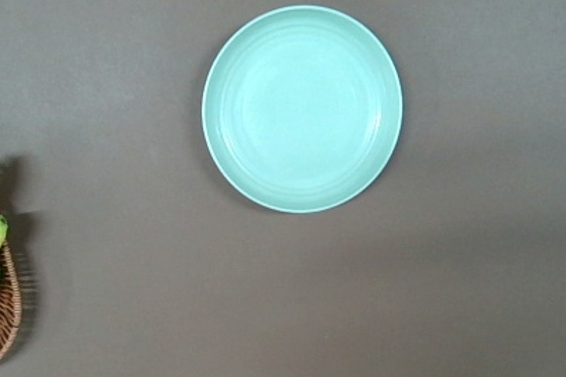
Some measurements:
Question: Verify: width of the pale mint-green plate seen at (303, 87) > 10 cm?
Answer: yes

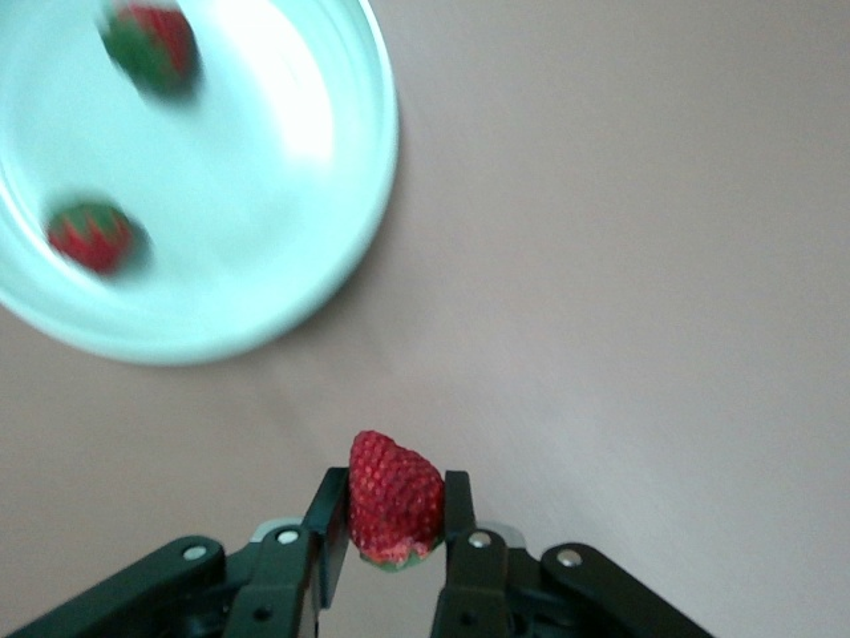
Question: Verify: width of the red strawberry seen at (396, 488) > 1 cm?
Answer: yes

